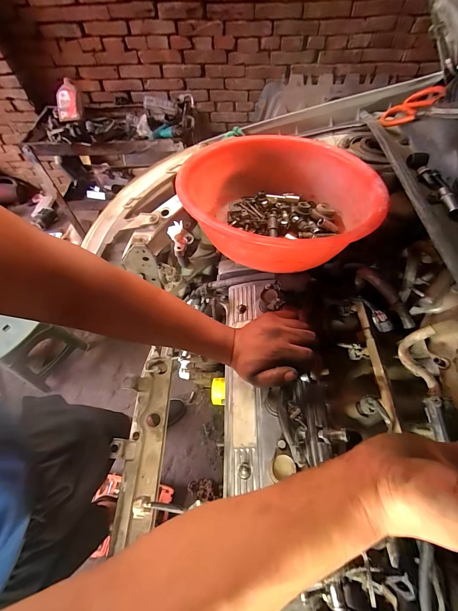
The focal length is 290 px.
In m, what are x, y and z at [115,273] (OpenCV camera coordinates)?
(-0.131, -0.038, 0.333)

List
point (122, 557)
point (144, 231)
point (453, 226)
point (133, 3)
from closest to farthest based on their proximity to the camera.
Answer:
point (122, 557) < point (453, 226) < point (144, 231) < point (133, 3)

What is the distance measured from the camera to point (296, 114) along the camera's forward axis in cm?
61.9

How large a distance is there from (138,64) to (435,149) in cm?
175.9

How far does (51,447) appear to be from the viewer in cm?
56.3

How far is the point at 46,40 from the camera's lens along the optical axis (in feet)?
4.79

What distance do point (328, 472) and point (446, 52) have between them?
74.6 centimetres

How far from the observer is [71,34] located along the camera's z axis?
1435 millimetres

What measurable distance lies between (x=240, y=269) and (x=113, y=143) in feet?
3.54

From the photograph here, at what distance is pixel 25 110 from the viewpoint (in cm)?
163.2

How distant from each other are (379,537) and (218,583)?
0.13m

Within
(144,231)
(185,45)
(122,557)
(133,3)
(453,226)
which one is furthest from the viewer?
(185,45)

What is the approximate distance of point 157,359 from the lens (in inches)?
38.60

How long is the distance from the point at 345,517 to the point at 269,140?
63.8 centimetres

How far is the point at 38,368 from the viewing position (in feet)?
4.99

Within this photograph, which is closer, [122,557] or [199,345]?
[122,557]

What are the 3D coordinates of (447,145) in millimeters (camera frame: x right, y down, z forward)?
(317, -232, 394)

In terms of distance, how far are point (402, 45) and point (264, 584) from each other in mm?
2128

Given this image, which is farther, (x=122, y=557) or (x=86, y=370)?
(x=86, y=370)

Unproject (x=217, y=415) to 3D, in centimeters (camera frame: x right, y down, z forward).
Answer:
(-5.2, 50.7, 135.3)

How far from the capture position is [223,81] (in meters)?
1.60

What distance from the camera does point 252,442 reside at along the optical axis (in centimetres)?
42.5

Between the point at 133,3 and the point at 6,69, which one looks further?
the point at 6,69
